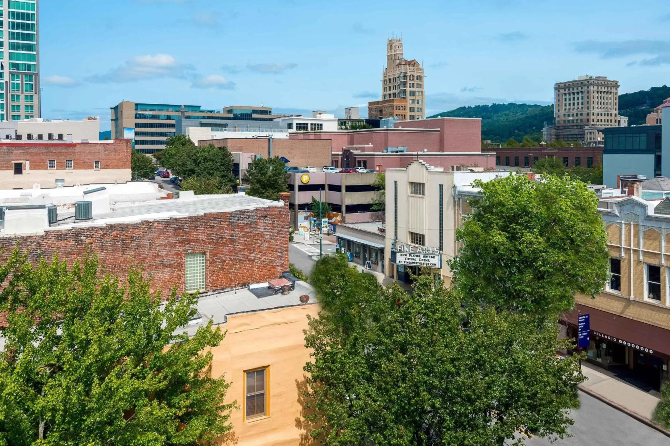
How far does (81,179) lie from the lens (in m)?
57.5

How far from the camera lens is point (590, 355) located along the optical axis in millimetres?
33465

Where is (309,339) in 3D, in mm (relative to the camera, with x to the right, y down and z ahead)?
(-802, 3637, 18342)

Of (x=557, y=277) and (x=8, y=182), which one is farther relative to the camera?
(x=8, y=182)

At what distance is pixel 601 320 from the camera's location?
104 feet

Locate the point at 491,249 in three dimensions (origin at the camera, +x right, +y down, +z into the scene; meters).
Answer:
(7.50, 1.25, 28.06)

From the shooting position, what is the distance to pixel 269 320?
18526 mm

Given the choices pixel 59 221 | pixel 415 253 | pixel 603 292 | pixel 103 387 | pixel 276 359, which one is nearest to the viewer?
pixel 103 387

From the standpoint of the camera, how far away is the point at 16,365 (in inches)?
483

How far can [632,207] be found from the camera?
97.1 ft

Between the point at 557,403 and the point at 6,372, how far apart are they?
14134 mm

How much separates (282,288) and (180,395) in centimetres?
697

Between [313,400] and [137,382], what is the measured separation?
7.58m

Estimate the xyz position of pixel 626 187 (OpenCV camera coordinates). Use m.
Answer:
(20.84, -2.54, 41.92)

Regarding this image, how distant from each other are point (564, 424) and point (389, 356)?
1232 cm

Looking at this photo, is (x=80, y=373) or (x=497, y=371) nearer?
(x=80, y=373)

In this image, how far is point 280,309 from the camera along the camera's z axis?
61.4 ft

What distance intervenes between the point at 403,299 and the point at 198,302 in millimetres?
7564

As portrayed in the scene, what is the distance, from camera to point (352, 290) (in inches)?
856

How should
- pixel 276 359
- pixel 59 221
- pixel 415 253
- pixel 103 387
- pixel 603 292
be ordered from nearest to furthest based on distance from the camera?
pixel 103 387
pixel 276 359
pixel 59 221
pixel 603 292
pixel 415 253

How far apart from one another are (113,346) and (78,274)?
2.97 m

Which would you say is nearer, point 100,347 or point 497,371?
point 100,347

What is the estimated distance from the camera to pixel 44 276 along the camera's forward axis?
14.3 metres
